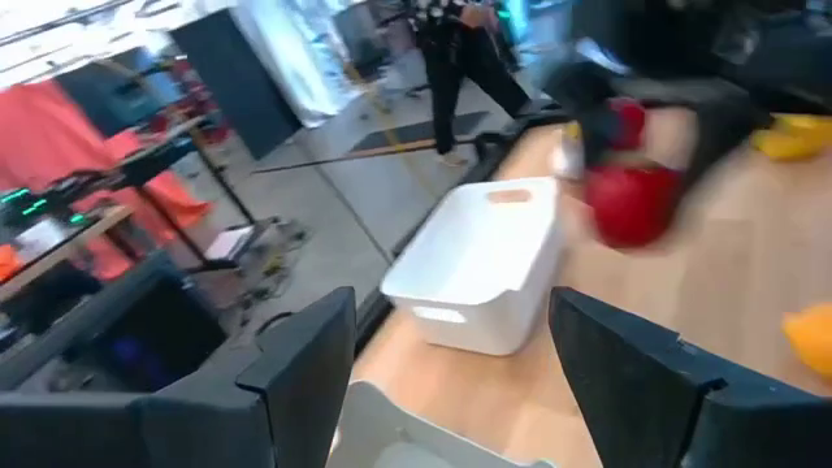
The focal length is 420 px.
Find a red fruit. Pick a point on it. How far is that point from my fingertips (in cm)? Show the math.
Where the fingertips would meet: pixel (458, 311), depth ≈ 11.0 cm
Red fruit: pixel (631, 193), depth ≈ 26.9 cm
Forward = object depth - fingertip depth = 26.9 - 11.0 = 15.9 cm
Right of the fingertips ≈ 12.6 cm
Down from the fingertips ≈ -4.8 cm
Total distance = √(forward² + right² + down²) = √(15.9² + 12.6² + (-4.8)²) = 20.8 cm
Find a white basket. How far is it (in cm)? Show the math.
Pixel: (469, 274)
Opposite edges: (439, 343), (513, 179)
Apparent span = √((513 - 439)² + (343 - 179)²) = 180 px
True span ≈ 21.1 cm
Distance from the camera = focal length · true span / apparent span = 420 · 21.1 / 180 = 49.2 cm
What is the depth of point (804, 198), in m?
0.403
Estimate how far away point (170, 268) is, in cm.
231.5
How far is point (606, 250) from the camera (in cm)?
46.1
